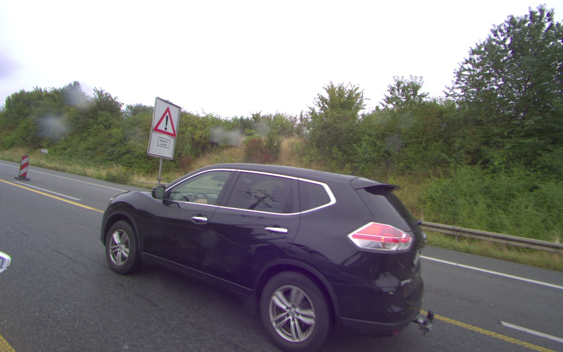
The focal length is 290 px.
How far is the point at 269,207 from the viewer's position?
3533 millimetres

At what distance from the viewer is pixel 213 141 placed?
2897 centimetres

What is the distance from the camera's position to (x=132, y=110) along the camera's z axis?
1474 inches

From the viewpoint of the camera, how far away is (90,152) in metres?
30.6

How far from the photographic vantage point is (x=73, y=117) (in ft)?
130

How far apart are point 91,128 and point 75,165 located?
1253 centimetres

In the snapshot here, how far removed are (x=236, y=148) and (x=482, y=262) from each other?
22277 mm

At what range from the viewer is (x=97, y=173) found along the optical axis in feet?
78.8

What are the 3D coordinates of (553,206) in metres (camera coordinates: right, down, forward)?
(11.48, 0.94, 12.27)

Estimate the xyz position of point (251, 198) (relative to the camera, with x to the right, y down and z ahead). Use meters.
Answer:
(-0.33, 0.15, 3.05)

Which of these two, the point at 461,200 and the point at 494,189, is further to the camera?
the point at 494,189

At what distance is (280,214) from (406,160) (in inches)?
675

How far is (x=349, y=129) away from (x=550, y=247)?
1572cm

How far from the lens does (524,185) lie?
1357 cm

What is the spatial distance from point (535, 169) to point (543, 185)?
2.66 meters

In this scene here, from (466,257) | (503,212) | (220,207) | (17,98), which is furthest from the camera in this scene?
(17,98)

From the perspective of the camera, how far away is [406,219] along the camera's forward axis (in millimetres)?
2387

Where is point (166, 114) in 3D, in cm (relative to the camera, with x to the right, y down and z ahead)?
(-426, -246, 1063)

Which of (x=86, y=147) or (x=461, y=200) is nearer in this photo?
(x=461, y=200)

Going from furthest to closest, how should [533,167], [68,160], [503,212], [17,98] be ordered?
[17,98] → [68,160] → [533,167] → [503,212]

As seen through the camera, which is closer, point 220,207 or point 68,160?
point 220,207

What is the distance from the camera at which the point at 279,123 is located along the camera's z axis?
30.4 m

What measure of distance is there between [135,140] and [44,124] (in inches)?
1121
